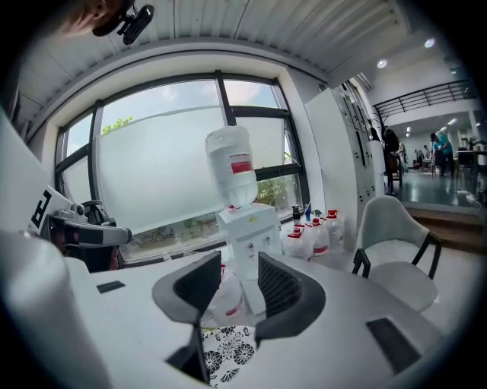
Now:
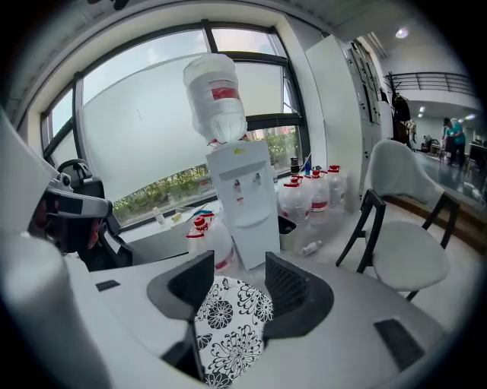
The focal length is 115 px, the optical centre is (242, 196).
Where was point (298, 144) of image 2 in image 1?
[298, 192]
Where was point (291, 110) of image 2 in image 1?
[291, 160]
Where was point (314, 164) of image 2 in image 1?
[314, 209]
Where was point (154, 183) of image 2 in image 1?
[164, 226]
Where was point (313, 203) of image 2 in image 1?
[315, 248]
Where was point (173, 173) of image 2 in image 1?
[182, 219]
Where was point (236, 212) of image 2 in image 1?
[247, 267]
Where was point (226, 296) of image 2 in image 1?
[247, 340]
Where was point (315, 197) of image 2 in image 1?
[316, 243]
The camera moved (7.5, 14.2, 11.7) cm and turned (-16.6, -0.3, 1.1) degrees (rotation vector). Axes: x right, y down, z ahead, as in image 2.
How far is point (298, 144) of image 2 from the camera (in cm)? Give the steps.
Same point in image 1: (298, 192)
Lens distortion: too large to triangulate
Depth: about 140.6 cm
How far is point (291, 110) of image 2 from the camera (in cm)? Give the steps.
Same point in image 1: (291, 160)
Lens distortion: too large to triangulate
Depth: about 122.1 cm
